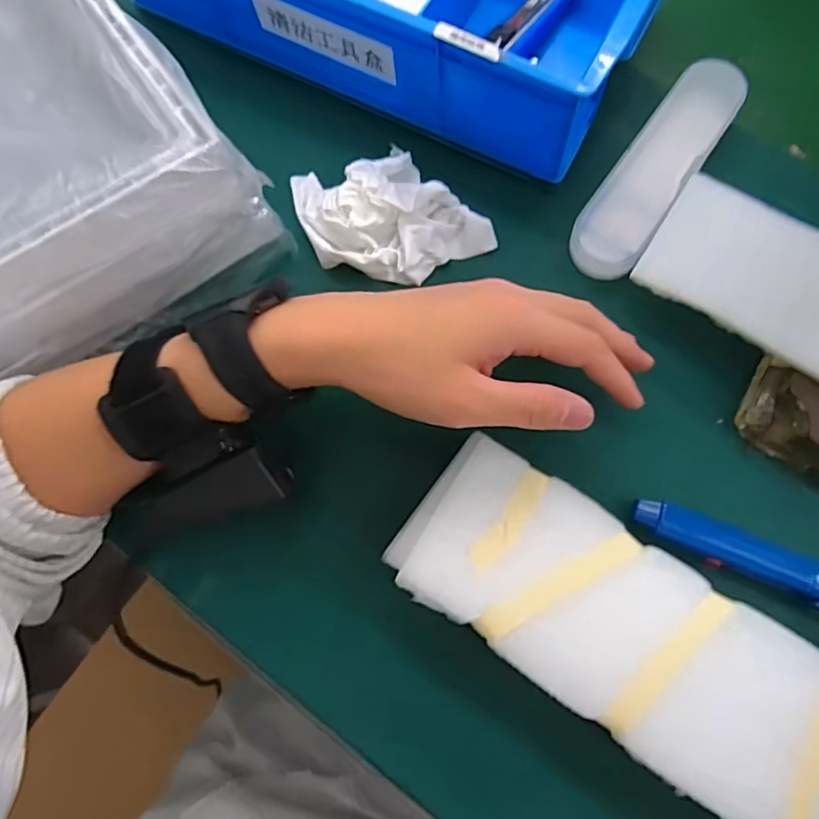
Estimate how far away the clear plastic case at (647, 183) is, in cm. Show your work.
Endpoints: (728, 62), (584, 274)
True span ~ 16.6 cm
Apparent span = sqrt((728 - 584)**2 + (274 - 62)**2) = 256 px
Focal length ~ 570 px
Depth = focal length * true span / apparent span = 570 * 16.6 / 256 = 37.0 cm
